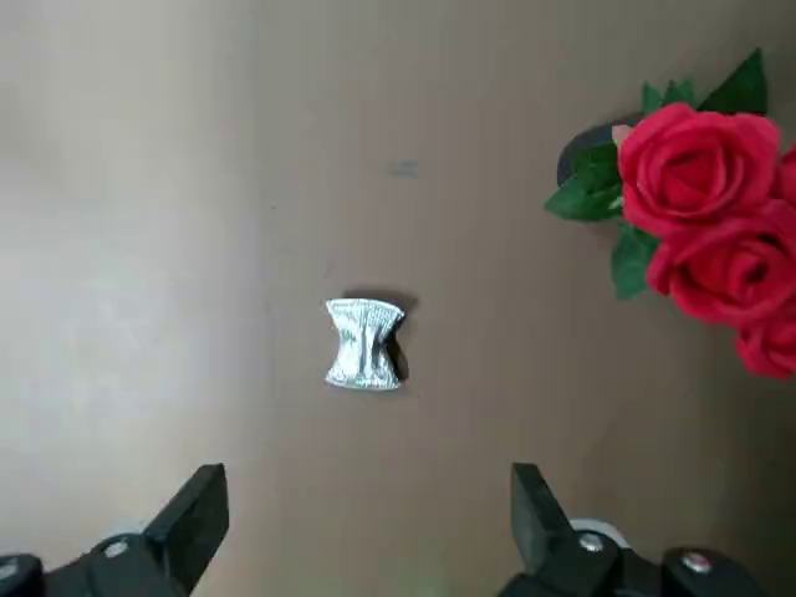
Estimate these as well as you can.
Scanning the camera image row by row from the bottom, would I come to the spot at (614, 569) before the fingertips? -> yes
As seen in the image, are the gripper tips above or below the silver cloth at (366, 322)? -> below
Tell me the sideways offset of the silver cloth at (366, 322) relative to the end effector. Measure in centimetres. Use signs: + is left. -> +3.3
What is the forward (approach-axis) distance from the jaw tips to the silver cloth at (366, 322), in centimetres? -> 42.6
